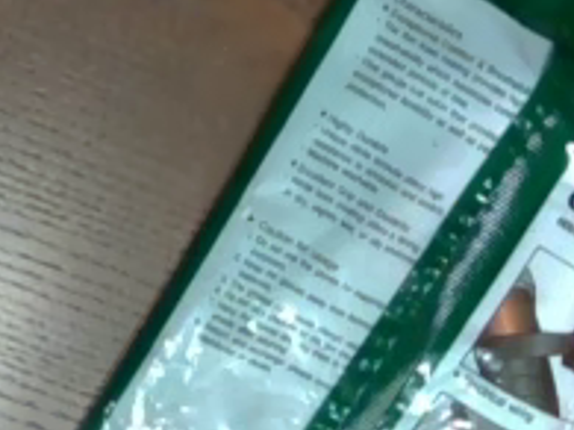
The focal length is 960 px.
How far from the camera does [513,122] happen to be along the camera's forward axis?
0.259m

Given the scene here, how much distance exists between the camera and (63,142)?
0.840 ft

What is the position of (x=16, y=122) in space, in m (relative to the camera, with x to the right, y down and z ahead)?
(-0.074, -0.025, 0.253)

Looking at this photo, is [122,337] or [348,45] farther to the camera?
[122,337]

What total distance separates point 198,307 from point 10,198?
2.37 inches

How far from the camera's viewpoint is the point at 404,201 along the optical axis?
0.259m

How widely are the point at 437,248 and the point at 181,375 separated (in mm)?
79

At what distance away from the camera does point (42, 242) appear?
0.262 metres

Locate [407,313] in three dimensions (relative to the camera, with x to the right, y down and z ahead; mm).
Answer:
(32, 27, 266)

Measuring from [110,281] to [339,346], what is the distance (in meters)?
0.066

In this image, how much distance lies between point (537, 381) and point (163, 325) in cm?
10.4

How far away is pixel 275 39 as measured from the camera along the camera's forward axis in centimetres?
25.7

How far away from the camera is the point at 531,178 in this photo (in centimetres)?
26.2

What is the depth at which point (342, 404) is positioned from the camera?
0.271 m

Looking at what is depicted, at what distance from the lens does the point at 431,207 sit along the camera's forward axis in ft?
0.853

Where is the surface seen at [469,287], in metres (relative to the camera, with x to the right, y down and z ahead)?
(0.048, 0.019, 0.265)

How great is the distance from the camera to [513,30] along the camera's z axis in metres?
0.257

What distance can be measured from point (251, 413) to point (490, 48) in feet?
0.390
